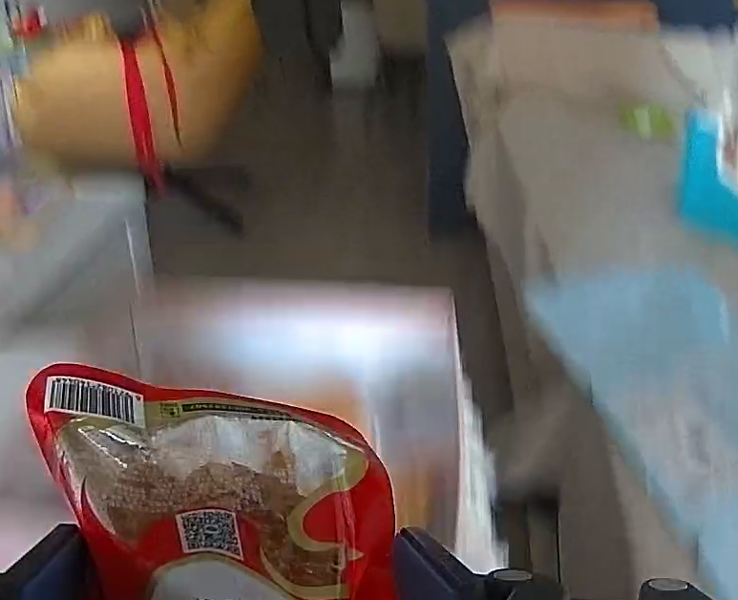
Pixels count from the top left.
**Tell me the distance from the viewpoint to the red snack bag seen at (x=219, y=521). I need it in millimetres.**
Roughly 119 millimetres from the viewpoint.

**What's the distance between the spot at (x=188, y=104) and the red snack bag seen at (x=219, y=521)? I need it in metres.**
1.848 metres

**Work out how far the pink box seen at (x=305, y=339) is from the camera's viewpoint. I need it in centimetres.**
It's 40.8 centimetres away.

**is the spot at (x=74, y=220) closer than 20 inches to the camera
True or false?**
False

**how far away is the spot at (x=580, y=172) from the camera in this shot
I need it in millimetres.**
Depth: 1141 millimetres.

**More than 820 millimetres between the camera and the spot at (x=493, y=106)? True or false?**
True

